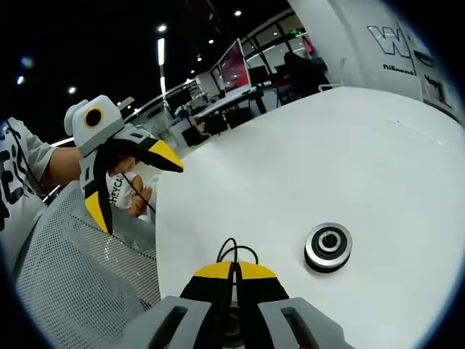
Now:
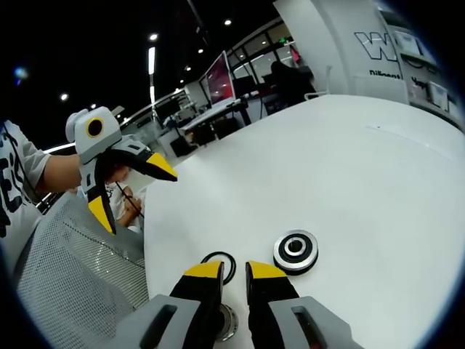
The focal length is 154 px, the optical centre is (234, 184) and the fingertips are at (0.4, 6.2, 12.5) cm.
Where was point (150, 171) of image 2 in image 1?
[154, 161]
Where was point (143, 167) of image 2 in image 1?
[147, 157]
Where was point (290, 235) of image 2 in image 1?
[324, 229]
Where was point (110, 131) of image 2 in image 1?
[111, 120]
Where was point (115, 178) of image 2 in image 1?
[119, 169]
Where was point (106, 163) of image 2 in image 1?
[108, 155]
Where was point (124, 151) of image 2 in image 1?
[126, 140]
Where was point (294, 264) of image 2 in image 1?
[328, 261]
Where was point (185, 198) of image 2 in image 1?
[196, 189]
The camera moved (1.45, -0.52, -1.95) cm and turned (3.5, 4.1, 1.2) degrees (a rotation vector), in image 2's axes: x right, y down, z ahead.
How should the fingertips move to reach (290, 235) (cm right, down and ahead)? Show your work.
In image 1: (324, 229)
Lens distortion: too large to triangulate
Depth: about 13.1 cm
Right of the camera: about 5.3 cm
Down from the camera: about 4.7 cm
From the fingertips = (right, down, depth) - fingertips = (5.3, 4.7, 13.1) - (0.4, 6.2, 12.5) = (4.9, -1.5, 0.6) cm
Would closing now pinch that exact spot? maybe
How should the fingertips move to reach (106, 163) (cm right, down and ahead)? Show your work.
In image 1: (108, 155)
Lens distortion: too large to triangulate
Depth: about 17.6 cm
Right of the camera: about -19.8 cm
Down from the camera: about -3.3 cm
From the fingertips = (right, down, depth) - fingertips = (-19.8, -3.3, 17.6) - (0.4, 6.2, 12.5) = (-20.2, -9.5, 5.1) cm
Would closing now pinch that exact spot? no
